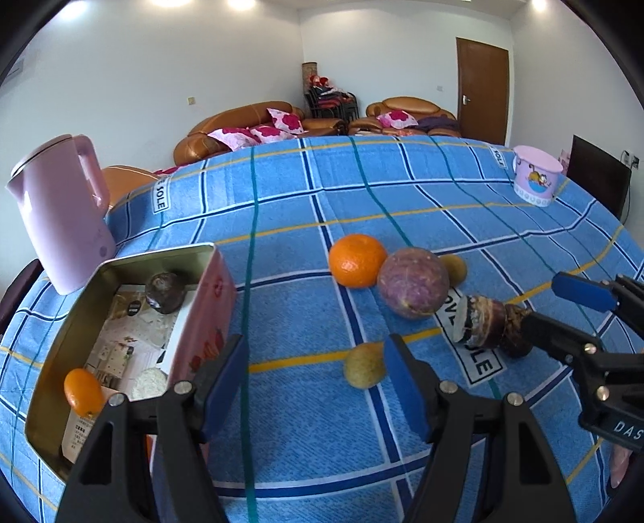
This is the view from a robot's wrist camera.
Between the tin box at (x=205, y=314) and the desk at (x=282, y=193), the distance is 22.8cm.
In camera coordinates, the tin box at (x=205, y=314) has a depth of 14.2cm.
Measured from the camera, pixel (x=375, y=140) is 34.1cm away.
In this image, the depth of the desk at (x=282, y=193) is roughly 32.4cm.
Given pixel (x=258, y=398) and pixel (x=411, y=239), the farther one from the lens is pixel (x=411, y=239).
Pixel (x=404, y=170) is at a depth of 33.8cm.
